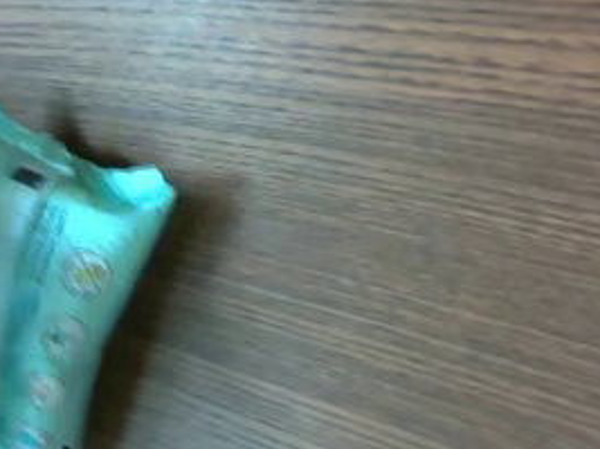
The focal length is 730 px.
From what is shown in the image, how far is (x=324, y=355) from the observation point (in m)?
0.193

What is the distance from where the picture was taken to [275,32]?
187 millimetres

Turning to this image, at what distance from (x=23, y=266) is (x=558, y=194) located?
5.17 inches

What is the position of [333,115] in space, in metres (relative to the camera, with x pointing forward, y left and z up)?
(0.183, -0.007, 0.027)

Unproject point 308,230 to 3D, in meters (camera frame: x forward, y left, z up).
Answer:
(0.190, -0.001, -0.001)

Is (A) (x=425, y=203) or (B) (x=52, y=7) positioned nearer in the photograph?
(A) (x=425, y=203)

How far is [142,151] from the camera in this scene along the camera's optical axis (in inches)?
8.13

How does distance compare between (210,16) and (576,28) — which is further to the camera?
(210,16)

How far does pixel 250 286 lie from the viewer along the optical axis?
199 millimetres

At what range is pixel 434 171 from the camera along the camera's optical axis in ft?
0.577

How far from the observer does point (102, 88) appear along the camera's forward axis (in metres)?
0.210

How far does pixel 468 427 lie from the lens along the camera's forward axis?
18.1 cm

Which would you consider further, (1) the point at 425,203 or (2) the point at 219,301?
(2) the point at 219,301

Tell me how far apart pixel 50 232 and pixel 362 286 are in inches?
3.18

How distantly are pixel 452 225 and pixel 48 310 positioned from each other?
105 millimetres

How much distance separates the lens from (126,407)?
22.1 centimetres

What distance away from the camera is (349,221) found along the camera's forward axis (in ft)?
0.608

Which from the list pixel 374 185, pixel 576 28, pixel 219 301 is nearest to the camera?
pixel 576 28

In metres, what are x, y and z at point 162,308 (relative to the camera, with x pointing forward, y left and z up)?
(0.211, 0.041, -0.025)

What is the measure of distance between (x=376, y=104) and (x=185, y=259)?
69 mm

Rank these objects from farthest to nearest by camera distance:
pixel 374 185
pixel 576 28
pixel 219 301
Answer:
pixel 219 301
pixel 374 185
pixel 576 28

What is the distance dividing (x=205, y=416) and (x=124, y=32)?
113mm

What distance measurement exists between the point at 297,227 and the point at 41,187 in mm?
67
